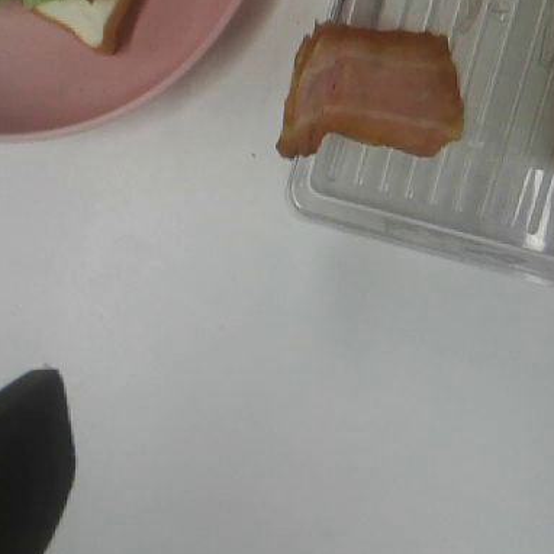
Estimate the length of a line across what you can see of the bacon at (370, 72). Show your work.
Actual size ≈ 4.6 cm
Opposite edges: (370, 29), (370, 144)
Apparent size = 144 - 29 = 115 px
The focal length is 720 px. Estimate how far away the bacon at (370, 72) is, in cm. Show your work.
Distance = focal length · actual size / apparent size = 720 · 4.6 / 115 = 28.8 cm
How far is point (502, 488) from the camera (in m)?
0.324
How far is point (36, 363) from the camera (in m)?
0.312
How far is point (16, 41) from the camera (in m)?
0.294
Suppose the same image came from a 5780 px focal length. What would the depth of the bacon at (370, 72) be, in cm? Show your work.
Distance = focal length · actual size / apparent size = 5780 · 4.6 / 115 = 231.2 cm
